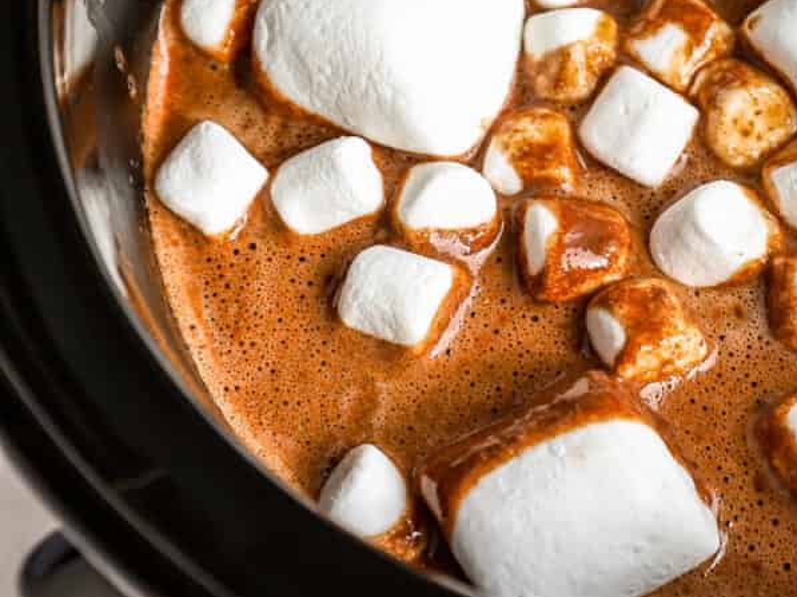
Taking depth into account, what's the distance between the marshmallow at x=570, y=505 and pixel x=708, y=91? Round it.
~7 cm

Less than 20 cm from the camera: is that where pixel x=527, y=174 is? Yes or no?
no

the depth at the marshmallow at x=570, y=505? Round it.
~35 cm

How far back from the lens is pixel x=202, y=38? Round it.
~40 cm

From this vantage point, how far off is pixel x=708, y=91? Round it.
~39 cm

What is the depth value of pixel x=613, y=347? Round it.
~37 cm

